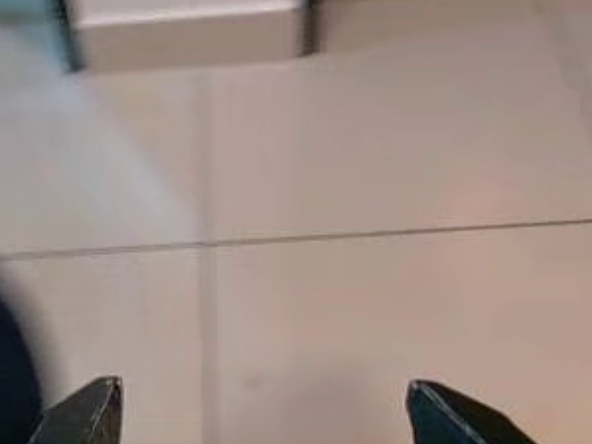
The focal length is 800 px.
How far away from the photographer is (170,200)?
1.033 metres

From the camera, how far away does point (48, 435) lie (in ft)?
0.295

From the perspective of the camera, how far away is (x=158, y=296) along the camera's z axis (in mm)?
947

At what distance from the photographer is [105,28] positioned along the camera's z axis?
3.720 feet

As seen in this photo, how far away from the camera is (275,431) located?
85.1cm

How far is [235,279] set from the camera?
96.0 cm

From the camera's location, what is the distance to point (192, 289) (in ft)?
3.124
